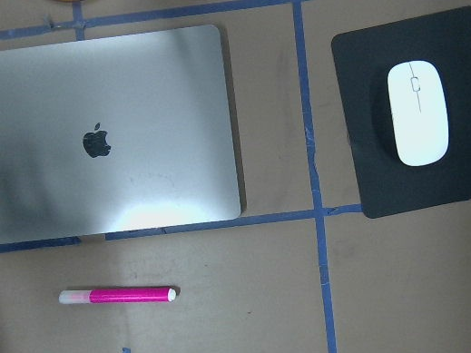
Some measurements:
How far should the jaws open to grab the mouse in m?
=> 0.057 meters
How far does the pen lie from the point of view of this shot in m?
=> 0.491 meters
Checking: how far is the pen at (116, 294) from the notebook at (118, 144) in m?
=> 0.173 meters
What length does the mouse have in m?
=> 0.113 meters
